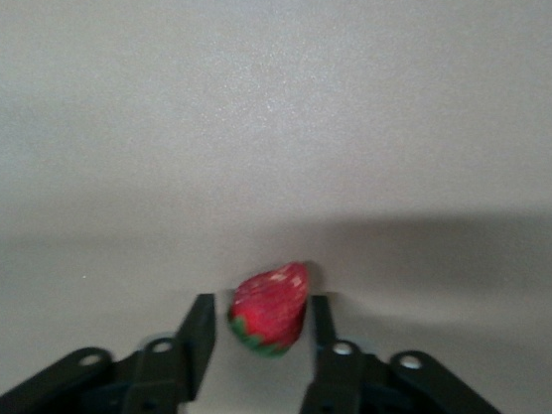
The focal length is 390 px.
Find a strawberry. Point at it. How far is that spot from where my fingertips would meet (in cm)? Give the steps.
Where the fingertips would meet: pixel (264, 317), depth ~ 16.4 cm
Strawberry: pixel (265, 315), depth ~ 13.5 cm
Forward = object depth - fingertip depth = 13.5 - 16.4 = -2.9 cm
Right of the fingertips ~ 0.2 cm
Down from the fingertips ~ -1.1 cm
Distance = sqrt(forward**2 + right**2 + down**2) = sqrt((-2.9)**2 + 0.2**2 + (-1.1)**2) = 3.1 cm
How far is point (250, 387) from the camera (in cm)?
17.2
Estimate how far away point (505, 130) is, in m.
0.149
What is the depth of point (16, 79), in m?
0.187
